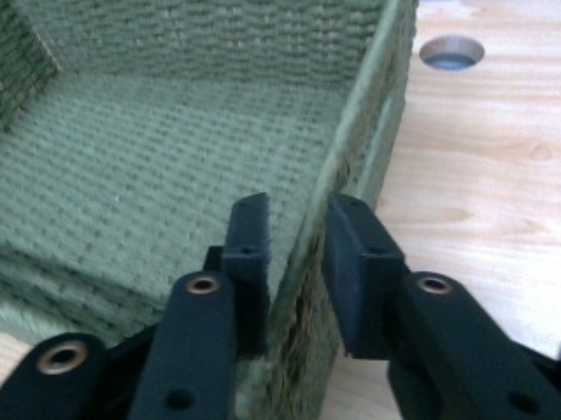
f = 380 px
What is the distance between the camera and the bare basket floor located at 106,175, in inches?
11.8 inches from the camera.

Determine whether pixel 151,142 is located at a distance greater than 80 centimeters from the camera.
no

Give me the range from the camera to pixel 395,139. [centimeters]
Close to 27.8 centimeters.

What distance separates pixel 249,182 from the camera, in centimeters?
27.2 centimeters, roughly.

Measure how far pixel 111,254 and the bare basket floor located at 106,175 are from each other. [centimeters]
It comes to 7.7 centimeters.

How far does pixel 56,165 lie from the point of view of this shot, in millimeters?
312 millimeters from the camera.

